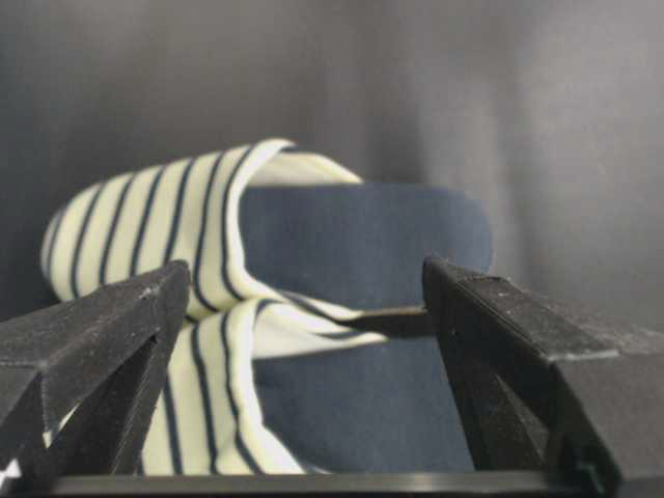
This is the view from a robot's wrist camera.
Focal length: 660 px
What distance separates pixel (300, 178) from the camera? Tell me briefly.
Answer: I'd estimate 39.3 cm.
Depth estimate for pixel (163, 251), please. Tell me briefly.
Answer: Estimated at 36.2 cm.
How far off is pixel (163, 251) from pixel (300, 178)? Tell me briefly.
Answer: Around 9.1 cm, point to point.
